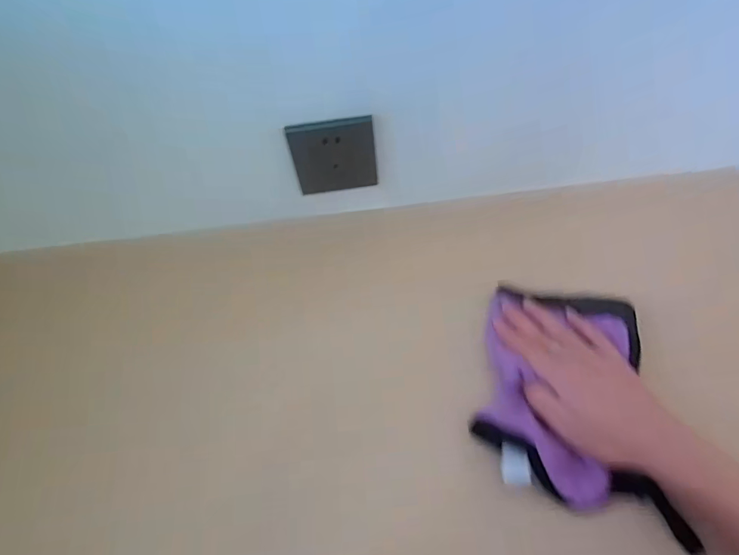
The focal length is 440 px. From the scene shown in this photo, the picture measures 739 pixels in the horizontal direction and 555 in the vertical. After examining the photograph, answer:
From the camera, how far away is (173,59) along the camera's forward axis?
588 mm

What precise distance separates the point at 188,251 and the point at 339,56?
0.39 m

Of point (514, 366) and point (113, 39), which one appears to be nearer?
point (514, 366)

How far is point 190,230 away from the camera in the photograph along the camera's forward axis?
2.034 feet

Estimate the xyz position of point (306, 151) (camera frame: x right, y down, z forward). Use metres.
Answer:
(-0.063, -0.125, 0.440)

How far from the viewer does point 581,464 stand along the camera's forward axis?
0.33m

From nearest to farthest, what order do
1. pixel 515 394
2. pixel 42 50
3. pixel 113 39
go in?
pixel 515 394 → pixel 42 50 → pixel 113 39

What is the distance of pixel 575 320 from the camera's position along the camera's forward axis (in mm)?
403

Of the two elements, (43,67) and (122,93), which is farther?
(122,93)

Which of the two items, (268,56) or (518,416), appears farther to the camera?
(268,56)

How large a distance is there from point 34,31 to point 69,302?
0.30 m

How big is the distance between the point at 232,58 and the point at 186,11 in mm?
77

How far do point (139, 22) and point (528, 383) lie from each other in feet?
1.99

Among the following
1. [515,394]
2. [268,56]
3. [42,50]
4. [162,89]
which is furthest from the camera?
[268,56]

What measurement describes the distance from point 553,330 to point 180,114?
21.44 inches

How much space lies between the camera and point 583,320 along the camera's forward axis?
1.317ft

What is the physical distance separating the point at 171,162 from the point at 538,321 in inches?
20.21

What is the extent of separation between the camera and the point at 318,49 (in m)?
0.69

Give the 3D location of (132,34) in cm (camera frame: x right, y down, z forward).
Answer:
(-28.9, -29.6, 54.5)

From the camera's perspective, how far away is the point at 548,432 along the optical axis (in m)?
0.34

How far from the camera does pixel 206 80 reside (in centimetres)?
62.1

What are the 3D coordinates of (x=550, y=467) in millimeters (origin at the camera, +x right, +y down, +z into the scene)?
(137, 144, 329)

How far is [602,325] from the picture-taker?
394 mm
